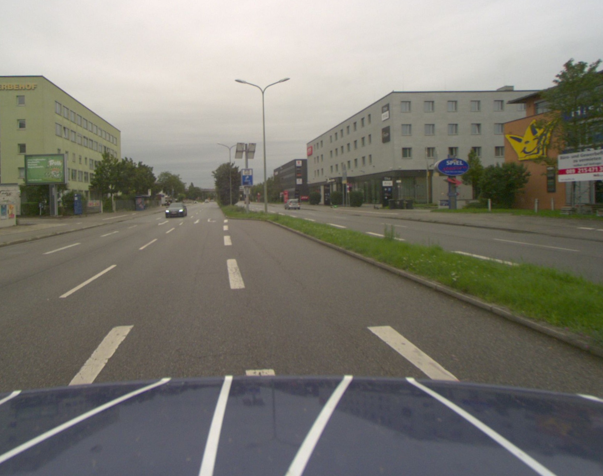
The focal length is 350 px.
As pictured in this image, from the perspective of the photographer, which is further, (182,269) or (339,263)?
(339,263)

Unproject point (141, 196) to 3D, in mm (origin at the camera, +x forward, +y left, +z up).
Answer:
(54533, 26842, 6694)

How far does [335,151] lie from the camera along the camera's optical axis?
72.4 m

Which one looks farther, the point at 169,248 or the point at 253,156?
the point at 253,156

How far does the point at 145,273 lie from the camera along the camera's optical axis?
8.07m

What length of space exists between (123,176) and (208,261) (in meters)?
42.5

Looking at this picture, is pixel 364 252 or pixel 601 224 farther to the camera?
pixel 601 224

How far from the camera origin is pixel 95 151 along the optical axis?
6065 centimetres

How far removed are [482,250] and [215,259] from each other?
8.26 m

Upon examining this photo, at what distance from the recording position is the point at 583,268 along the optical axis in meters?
9.62

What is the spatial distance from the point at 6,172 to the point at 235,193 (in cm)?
3547

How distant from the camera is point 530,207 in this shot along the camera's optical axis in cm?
3471

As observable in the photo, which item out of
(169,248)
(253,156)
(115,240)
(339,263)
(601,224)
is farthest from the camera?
(253,156)

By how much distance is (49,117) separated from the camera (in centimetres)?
4213

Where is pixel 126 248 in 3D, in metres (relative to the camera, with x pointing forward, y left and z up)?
(12.32, 6.57, -0.44)

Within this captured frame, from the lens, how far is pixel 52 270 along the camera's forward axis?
833cm

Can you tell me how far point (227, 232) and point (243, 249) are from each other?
6044 millimetres

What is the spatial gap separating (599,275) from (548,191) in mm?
27654

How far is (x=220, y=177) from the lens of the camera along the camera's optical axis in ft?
205

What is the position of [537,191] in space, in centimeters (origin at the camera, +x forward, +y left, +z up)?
(3382, -1886, 414)

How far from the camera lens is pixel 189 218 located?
3129 cm

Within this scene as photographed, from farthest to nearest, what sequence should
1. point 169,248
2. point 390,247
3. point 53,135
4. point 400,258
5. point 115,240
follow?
point 53,135 → point 115,240 → point 169,248 → point 390,247 → point 400,258

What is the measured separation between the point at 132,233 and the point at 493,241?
16463 mm
